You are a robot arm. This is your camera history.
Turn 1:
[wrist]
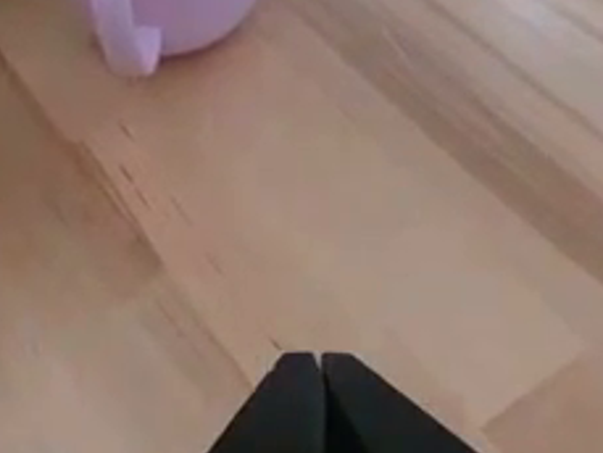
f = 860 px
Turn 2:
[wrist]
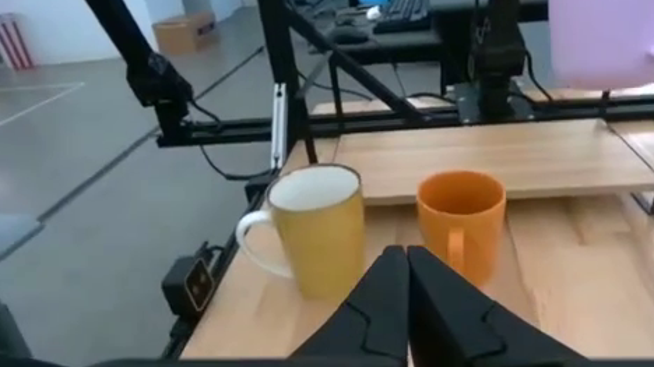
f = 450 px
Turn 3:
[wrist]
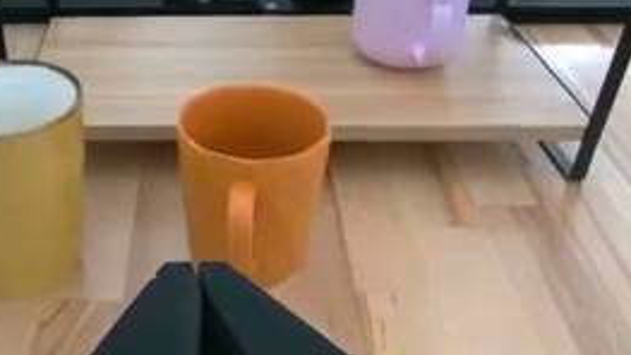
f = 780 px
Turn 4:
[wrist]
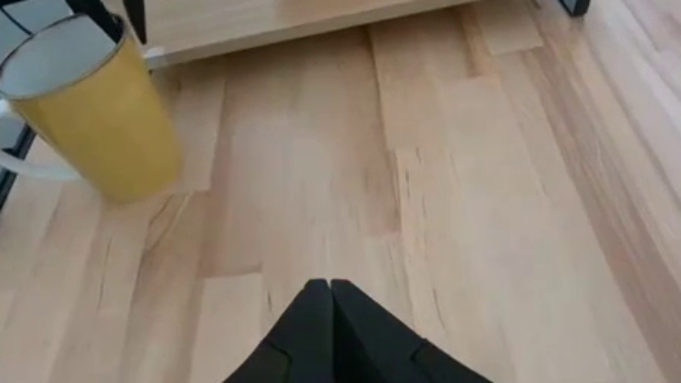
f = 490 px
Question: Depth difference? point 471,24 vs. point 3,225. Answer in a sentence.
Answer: Seen from the camera, point 471,24 lies further off than point 3,225 by about 7.0 cm.

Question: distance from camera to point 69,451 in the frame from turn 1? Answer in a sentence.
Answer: Point 69,451 in the frame from turn 1 sits 25.2 cm from the camera.

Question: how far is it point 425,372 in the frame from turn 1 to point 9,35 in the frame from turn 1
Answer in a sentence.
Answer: The estimated distance from point 9,35 in the frame from turn 1 to point 425,372 in the frame from turn 1 is 23.2 cm.

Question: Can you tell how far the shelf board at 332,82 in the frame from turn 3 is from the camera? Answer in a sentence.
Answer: From the lens, the shelf board at 332,82 in the frame from turn 3 is about 61.1 cm away.

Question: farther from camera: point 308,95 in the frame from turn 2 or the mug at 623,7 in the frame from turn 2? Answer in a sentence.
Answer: Comparing point 308,95 in the frame from turn 2 with the mug at 623,7 in the frame from turn 2, the object at greater depth is point 308,95 in the frame from turn 2.

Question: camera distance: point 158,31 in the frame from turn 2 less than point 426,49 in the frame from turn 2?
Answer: no

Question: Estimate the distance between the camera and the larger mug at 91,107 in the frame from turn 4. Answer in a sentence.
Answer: The distance from the camera to the larger mug at 91,107 in the frame from turn 4 is 30.3 cm.

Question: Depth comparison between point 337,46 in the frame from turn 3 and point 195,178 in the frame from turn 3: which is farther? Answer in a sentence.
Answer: Measured from the camera, the farther of point 337,46 in the frame from turn 3 and point 195,178 in the frame from turn 3 is point 337,46 in the frame from turn 3.

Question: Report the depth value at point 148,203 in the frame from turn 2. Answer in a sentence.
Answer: The distance between the lens and point 148,203 in the frame from turn 2 is 242.6 cm.

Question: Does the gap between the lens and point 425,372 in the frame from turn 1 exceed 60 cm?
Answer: no

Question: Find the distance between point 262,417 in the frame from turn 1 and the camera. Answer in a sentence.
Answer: The z-distance from the camera to point 262,417 in the frame from turn 1 is 8.4 cm.

